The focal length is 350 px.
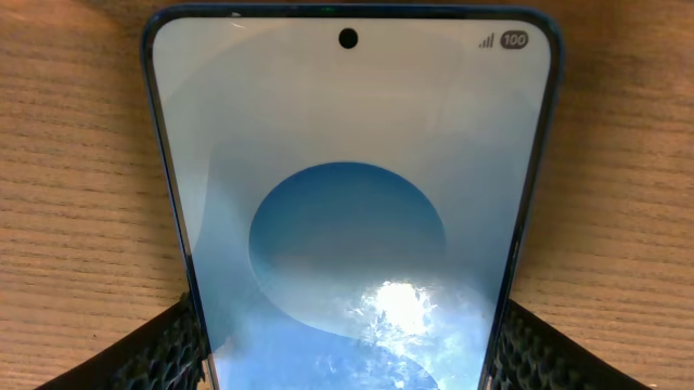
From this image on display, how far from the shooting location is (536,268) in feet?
0.291

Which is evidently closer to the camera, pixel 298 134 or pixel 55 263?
pixel 298 134

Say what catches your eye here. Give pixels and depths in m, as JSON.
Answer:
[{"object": "phone", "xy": [347, 163], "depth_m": 0.070}]

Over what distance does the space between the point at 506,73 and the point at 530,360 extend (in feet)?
0.206

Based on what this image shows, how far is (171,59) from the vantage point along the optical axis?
6.3 cm

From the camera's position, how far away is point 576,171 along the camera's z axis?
0.257 ft

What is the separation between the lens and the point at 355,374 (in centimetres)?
9.2

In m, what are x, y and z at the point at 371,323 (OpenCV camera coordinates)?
(0.005, 0.031, 0.086)

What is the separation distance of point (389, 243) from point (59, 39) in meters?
0.079

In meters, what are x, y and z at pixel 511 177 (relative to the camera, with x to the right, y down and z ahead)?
(0.033, -0.004, 0.072)

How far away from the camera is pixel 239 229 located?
0.251ft

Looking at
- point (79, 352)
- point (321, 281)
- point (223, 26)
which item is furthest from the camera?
point (79, 352)

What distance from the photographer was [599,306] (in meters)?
0.093

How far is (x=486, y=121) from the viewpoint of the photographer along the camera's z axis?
0.220ft

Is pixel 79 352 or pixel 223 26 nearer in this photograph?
pixel 223 26

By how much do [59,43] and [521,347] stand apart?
0.119m

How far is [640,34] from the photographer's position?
0.067 metres

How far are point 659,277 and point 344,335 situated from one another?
8.2cm
